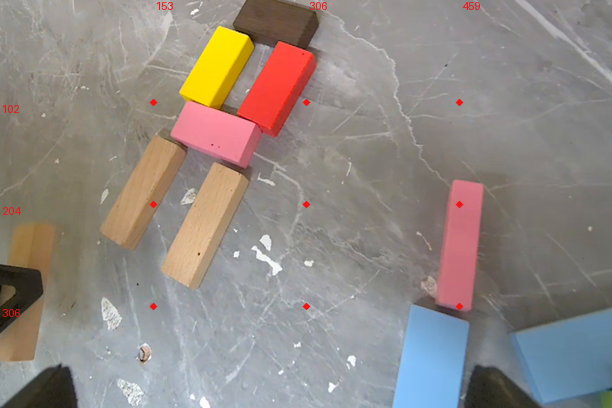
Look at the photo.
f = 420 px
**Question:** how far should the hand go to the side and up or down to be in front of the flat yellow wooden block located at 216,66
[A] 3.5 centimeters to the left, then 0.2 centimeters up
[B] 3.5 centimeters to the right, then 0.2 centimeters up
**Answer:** [A]

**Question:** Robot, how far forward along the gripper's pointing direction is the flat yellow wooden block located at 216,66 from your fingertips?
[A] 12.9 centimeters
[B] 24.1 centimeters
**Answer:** [B]

